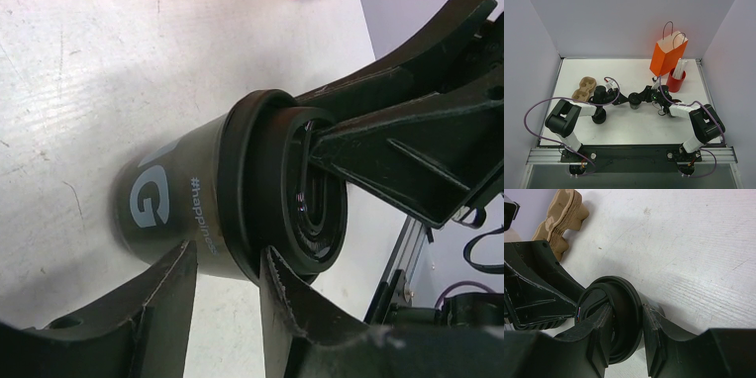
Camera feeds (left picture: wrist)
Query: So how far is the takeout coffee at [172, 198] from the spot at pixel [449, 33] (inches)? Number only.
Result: 6.3
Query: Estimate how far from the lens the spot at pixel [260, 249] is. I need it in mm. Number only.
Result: 145
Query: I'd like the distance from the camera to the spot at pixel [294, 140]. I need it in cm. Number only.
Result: 15.3
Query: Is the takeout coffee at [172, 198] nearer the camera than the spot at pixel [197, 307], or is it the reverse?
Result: takeout coffee at [172, 198]
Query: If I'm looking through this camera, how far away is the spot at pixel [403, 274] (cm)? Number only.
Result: 59.0
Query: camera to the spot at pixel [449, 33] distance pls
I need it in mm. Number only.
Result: 201
